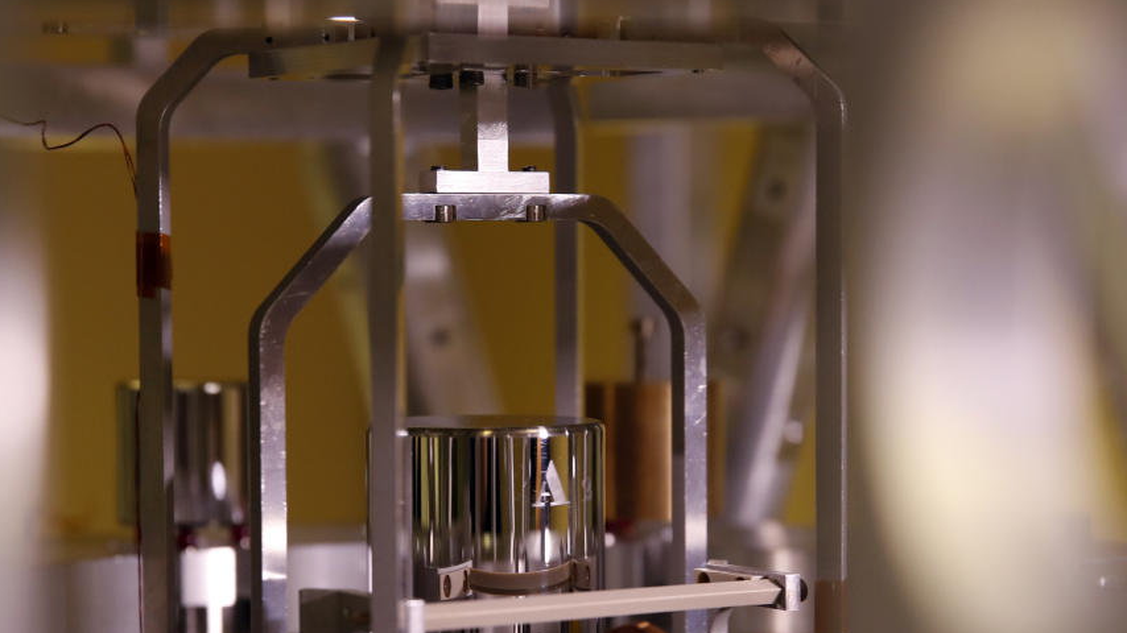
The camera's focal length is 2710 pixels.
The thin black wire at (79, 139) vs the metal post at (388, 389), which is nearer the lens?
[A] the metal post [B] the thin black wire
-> [A] the metal post
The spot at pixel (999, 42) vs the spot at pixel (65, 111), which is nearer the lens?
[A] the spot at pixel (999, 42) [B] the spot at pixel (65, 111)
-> [A] the spot at pixel (999, 42)
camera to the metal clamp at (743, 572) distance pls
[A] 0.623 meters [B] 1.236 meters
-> [A] 0.623 meters
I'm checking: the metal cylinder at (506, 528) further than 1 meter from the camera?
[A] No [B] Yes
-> [A] No
